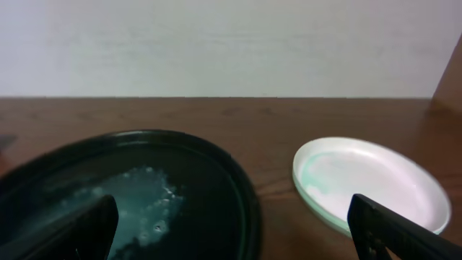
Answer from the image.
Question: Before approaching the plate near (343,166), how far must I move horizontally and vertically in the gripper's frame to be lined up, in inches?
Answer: right: 7.0, then down: 5.2

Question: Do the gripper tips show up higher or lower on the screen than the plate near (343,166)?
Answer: Lower

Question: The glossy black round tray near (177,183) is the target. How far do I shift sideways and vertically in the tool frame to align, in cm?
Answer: left: 7.6, then down: 14.2

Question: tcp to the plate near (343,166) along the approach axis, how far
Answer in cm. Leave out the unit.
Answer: 23.5

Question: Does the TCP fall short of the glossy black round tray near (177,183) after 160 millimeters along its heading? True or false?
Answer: True

